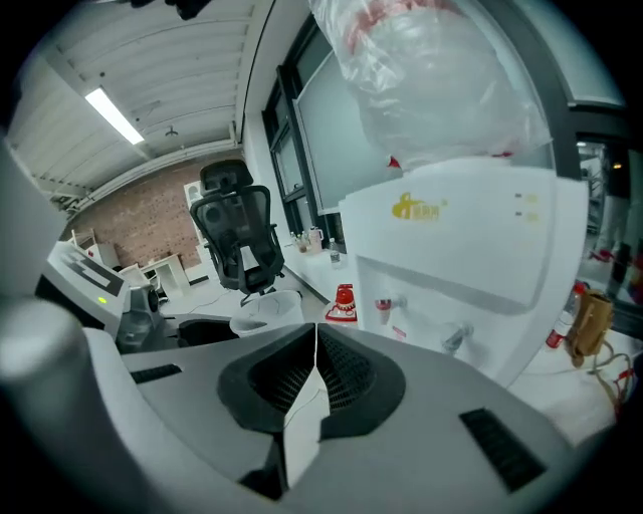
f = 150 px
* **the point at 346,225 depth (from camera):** 10 in
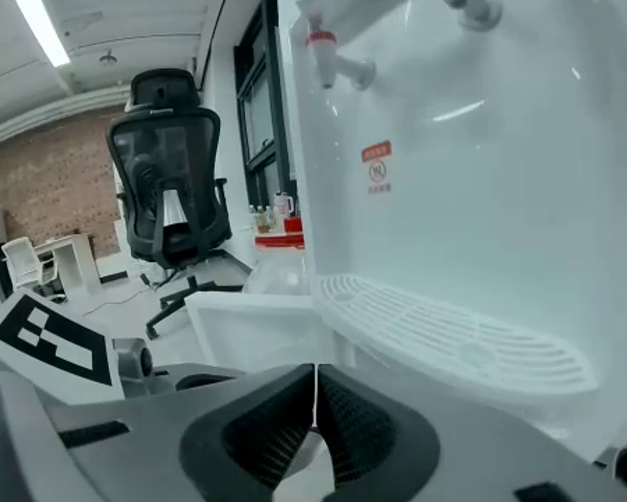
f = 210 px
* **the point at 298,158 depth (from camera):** 9 in
